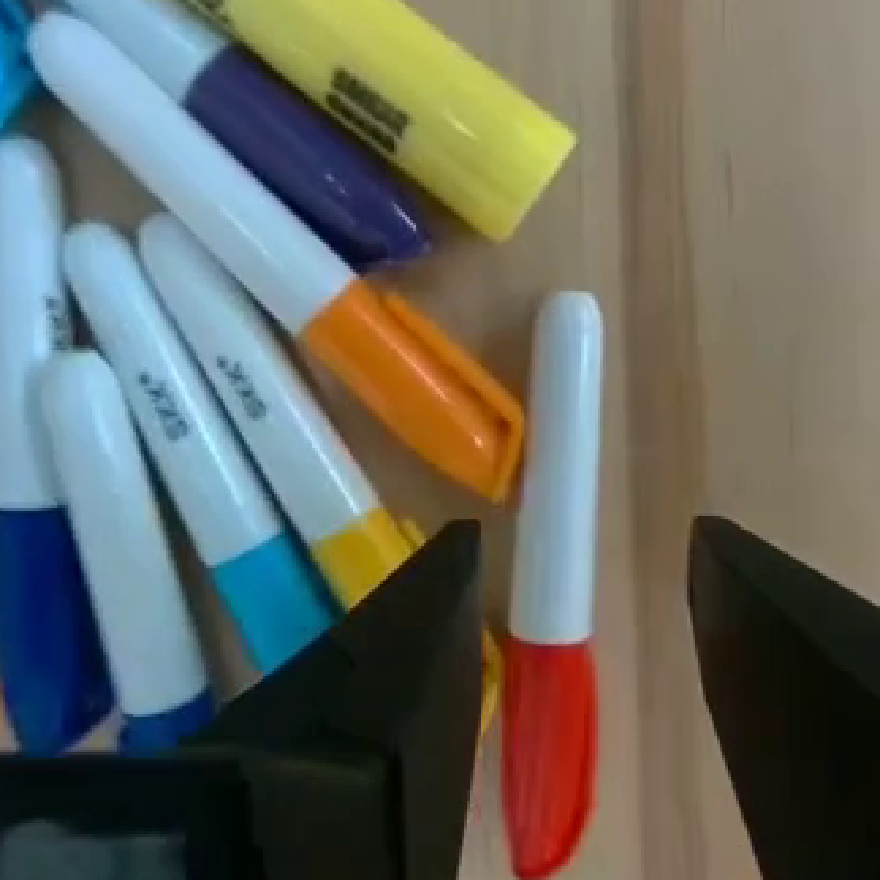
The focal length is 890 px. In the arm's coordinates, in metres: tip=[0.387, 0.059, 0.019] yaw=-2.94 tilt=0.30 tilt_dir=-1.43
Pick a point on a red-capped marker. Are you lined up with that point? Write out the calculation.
Red-capped marker: at (552, 674)
Where the gripper would land: (592, 537)
Gap right in the image ≈ -0.006 m
Gap up in the image ≈ -0.020 m
Image right, in the arm's axes = (cos(yaw), sin(yaw)) = (cos(-2.94), sin(-2.94)) = (-0.980, -0.200)
Image up, in the arm's axes = (-sin(yaw), cos(yaw)) = (0.200, -0.980)
Move = gap right * image right + gap up * image up = -0.006 * (-0.980, -0.200) + (-0.020) * (0.200, -0.980) = (0.002, 0.021) m
Goal = tip + move = (0.387, 0.059) + (0.002, 0.021) = (0.389, 0.080) m
Length of the move = sqrt(0.002^2 + 0.021^2) = 0.021 m
Lined up (within 0.02 m)? 0.021 >= 0.02, so no
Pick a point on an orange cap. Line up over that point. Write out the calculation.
Orange cap: at (419, 381)
Where the gripper would land: (592, 537)
Gap right in the image ≈ -0.025 m
Gap up in the image ≈ 0.022 m
Image right, in the arm's axes = (cos(yaw), sin(yaw)) = (cos(-2.94), sin(-2.94)) = (-0.980, -0.200)
Image up, in the arm's axes = (-sin(yaw), cos(yaw)) = (0.200, -0.980)
Move = gap right * image right + gap up * image up = -0.025 * (-0.980, -0.200) + 0.022 * (0.200, -0.980) = (0.029, -0.017) m
Goal = tip + move = (0.387, 0.059) + (0.029, -0.017) = (0.416, 0.042) m
Length of the move = sqrt(0.029^2 + (-0.017)^2) = 0.034 m
Lined up before the move (within 0.02 m)? 0.034 >= 0.02, so no
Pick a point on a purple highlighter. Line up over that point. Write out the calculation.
Purple highlighter: at (316, 167)
Where the gripper would land: (592, 537)
Gap right in the image ≈ -0.039 m
Gap up in the image ≈ 0.052 m
Image right, in the arm's axes = (cos(yaw), sin(yaw)) = (cos(-2.94), sin(-2.94)) = (-0.980, -0.200)
Image up, in the arm's axes = (-sin(yaw), cos(yaw)) = (0.200, -0.980)
Move = gap right * image right + gap up * image up = -0.039 * (-0.980, -0.200) + 0.052 * (0.200, -0.980) = (0.049, -0.043) m
Goal = tip + move = (0.387, 0.059) + (0.049, -0.043) = (0.436, 0.016) m
Length of the move = sqrt(0.049^2 + (-0.043)^2) = 0.065 m
Lined up before the move (within 0.02 m)? 0.065 >= 0.02, so no
